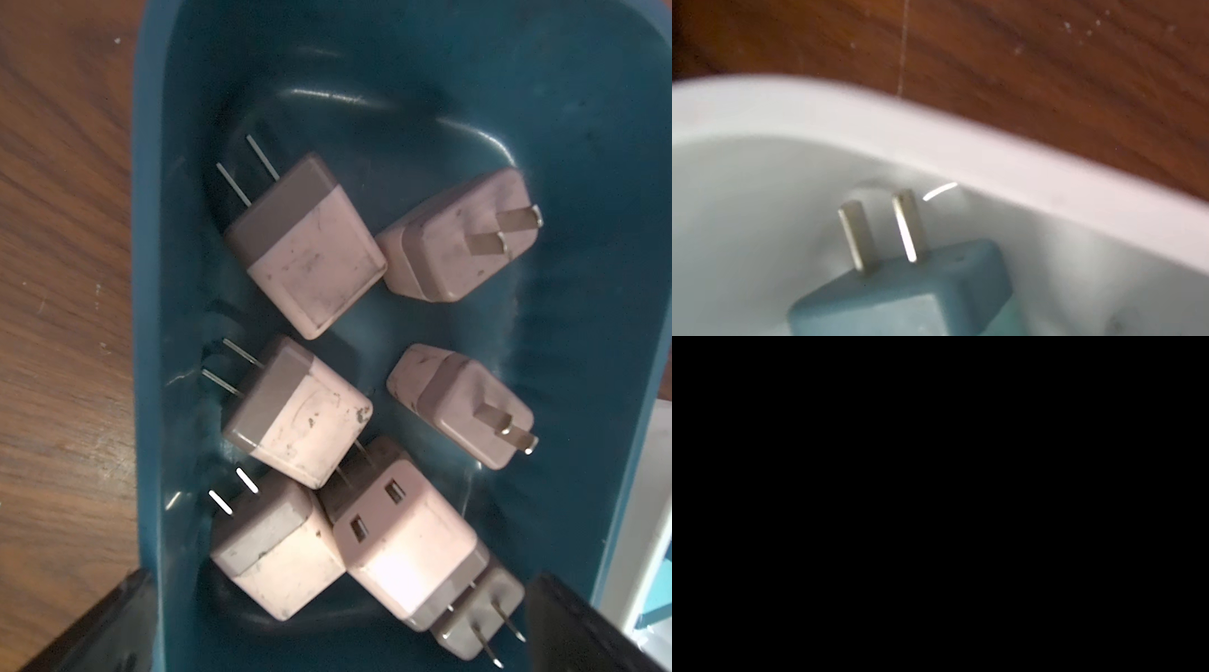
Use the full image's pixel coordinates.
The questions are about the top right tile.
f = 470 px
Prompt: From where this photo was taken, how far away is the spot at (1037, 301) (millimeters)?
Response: Estimated at 115 mm.

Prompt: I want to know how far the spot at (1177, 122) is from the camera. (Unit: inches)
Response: I'd estimate 3.7 in.

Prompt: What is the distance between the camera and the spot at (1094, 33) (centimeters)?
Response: The camera is 10.1 cm from the spot at (1094, 33).

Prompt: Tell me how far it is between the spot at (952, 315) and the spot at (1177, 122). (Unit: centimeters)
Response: approx 6.2 cm

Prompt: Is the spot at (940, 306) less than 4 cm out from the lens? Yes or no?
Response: No.

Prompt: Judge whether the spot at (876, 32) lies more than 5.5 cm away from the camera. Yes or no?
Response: Yes.

